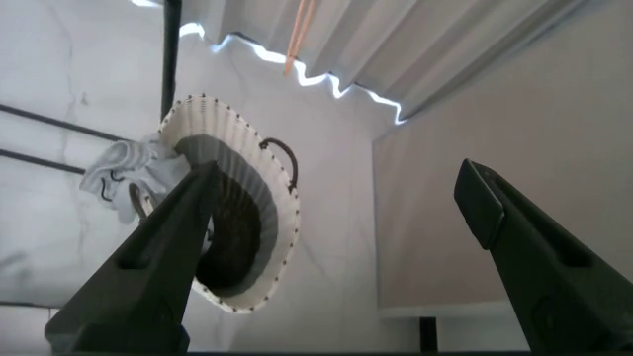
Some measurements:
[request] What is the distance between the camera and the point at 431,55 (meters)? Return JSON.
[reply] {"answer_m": 1.39}
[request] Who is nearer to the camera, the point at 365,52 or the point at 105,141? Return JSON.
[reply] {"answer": "point at 105,141"}
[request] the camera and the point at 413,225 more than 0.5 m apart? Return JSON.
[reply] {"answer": true}
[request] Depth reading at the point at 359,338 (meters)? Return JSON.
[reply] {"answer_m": 1.20}
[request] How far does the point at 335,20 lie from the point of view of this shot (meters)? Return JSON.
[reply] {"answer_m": 1.26}
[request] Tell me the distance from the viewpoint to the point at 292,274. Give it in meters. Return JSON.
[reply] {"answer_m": 1.19}
